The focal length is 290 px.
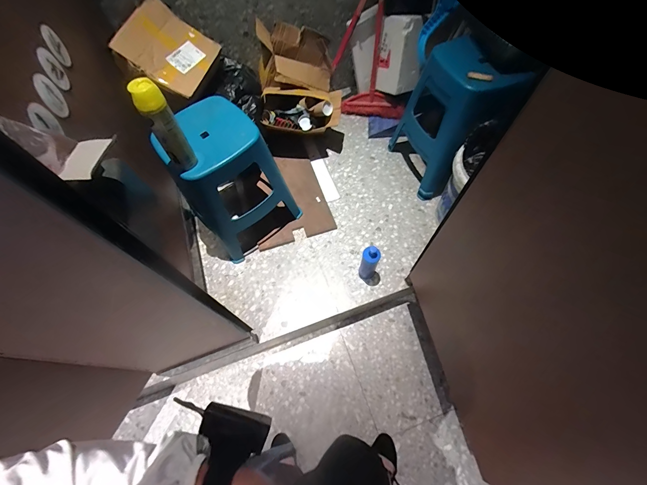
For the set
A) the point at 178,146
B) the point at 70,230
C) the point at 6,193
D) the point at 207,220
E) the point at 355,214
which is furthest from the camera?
the point at 355,214

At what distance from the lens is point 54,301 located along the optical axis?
0.506 meters

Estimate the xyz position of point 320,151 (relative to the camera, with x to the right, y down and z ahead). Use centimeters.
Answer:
(-1.3, -43.0, 138.7)

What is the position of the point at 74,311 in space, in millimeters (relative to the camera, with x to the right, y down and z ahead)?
(-464, 128, 545)

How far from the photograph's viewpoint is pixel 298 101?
122.5cm

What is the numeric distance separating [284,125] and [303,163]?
0.184m

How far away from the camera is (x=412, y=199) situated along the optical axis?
4.164ft

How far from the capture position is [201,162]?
0.826 metres

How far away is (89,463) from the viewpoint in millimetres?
246

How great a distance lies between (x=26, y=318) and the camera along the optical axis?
1.605 ft

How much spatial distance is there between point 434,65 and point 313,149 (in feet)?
1.984

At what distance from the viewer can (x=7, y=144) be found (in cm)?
26.5

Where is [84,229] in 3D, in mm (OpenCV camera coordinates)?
(-363, -20, 445)

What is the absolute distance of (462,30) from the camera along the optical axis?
113.5 cm

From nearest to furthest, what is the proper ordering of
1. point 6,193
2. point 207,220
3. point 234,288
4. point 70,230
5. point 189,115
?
point 6,193 → point 70,230 → point 189,115 → point 207,220 → point 234,288

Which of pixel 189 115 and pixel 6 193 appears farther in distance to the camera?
pixel 189 115

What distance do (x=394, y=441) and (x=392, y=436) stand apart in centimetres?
1.4

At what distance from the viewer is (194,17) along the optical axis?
1074 millimetres

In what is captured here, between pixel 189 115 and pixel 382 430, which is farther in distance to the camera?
pixel 382 430

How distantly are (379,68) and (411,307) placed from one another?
3.502 ft

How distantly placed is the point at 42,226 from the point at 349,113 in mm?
1354

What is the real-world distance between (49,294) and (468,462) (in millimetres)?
1231

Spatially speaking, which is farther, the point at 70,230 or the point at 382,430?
the point at 382,430
